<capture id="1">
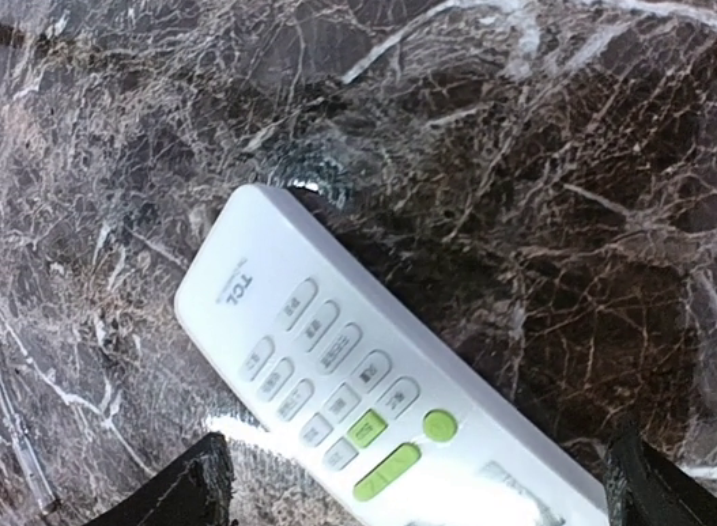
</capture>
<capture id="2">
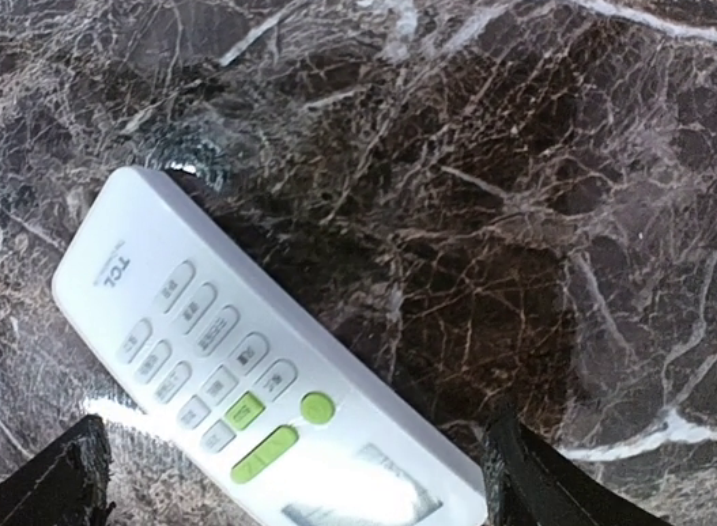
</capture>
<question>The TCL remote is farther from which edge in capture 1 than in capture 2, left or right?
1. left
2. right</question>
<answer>1.</answer>
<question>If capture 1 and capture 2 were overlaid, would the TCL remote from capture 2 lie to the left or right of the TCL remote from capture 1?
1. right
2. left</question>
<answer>2.</answer>
